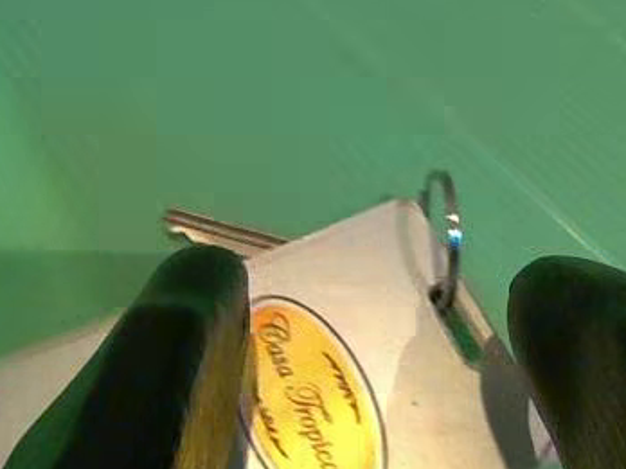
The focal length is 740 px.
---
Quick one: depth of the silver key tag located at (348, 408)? Estimated at 106 millimetres.
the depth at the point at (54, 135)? The camera is 139 millimetres from the point at (54, 135).
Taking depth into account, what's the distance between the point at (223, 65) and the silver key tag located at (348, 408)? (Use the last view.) Around 77 millimetres.
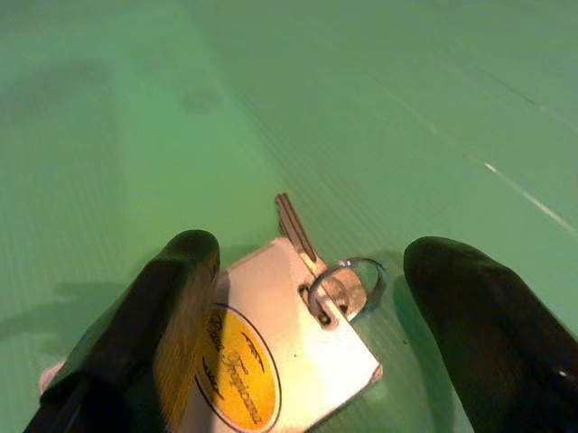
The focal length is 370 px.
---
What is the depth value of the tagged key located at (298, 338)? About 97 millimetres from the camera.
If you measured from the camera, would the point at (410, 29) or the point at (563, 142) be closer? It looks like the point at (563, 142) is nearer.
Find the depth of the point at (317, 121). Approximately 163 millimetres.
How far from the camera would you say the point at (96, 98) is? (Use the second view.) It's about 179 millimetres away.
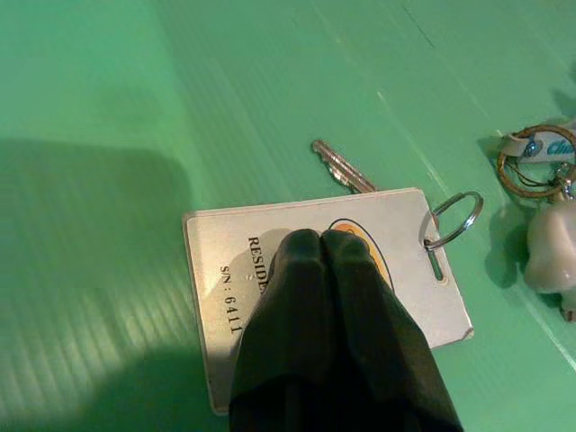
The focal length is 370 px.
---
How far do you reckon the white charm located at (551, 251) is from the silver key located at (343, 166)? About 87 millimetres apart.
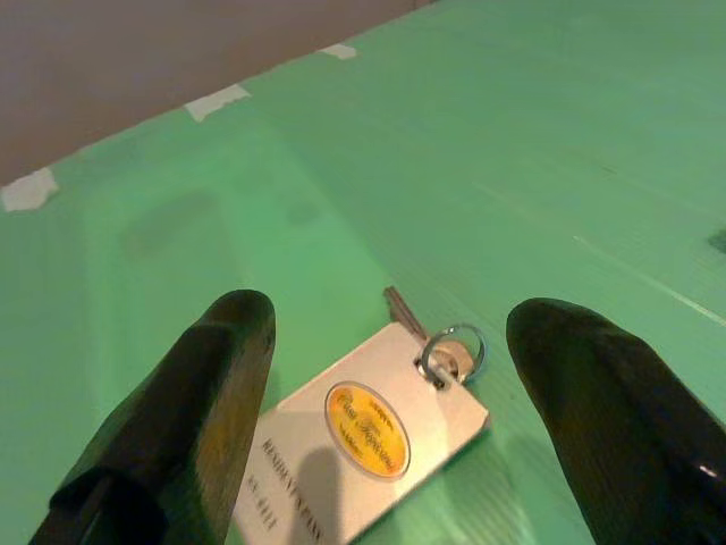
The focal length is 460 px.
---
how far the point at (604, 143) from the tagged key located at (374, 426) The distance is about 198 millimetres.
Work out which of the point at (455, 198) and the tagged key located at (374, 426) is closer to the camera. I'd say the tagged key located at (374, 426).
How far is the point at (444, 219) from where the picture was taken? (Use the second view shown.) Close to 129 millimetres.
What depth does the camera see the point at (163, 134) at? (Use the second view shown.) 162 millimetres.
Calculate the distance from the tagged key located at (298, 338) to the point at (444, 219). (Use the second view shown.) Estimated: 69 millimetres.
